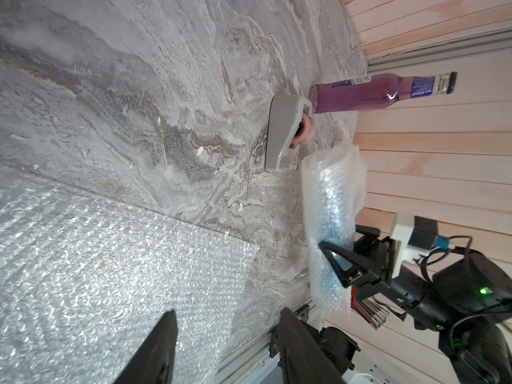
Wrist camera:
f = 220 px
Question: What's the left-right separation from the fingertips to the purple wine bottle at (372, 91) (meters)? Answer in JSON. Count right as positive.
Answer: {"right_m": 0.250}

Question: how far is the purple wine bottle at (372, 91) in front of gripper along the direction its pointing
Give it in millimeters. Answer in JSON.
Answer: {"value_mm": 344}

